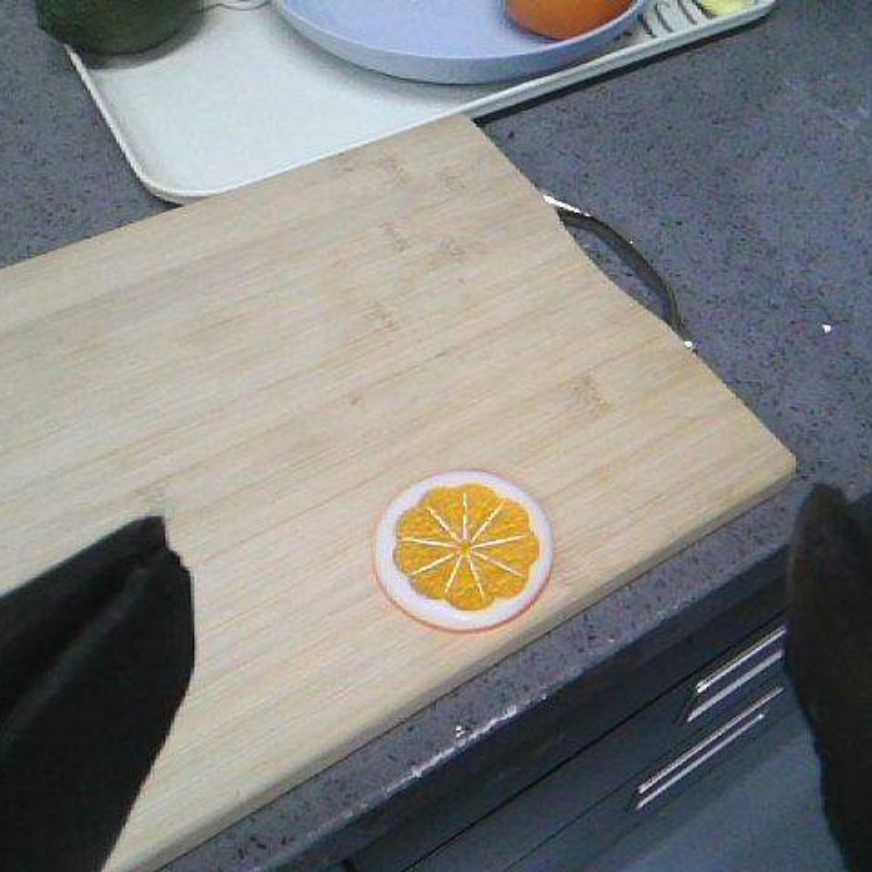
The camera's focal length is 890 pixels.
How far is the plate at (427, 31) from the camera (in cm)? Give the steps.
Actual size ≈ 15.3 cm
Edges: (313, 41), (609, 41)
Apparent size = 609 − 313 = 296 px
Depth = focal length × actual size ÷ apparent size = 890 × 15.3 ÷ 296 = 46.0 cm
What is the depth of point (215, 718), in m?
0.257
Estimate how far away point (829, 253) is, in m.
0.403
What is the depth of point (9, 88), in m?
0.456
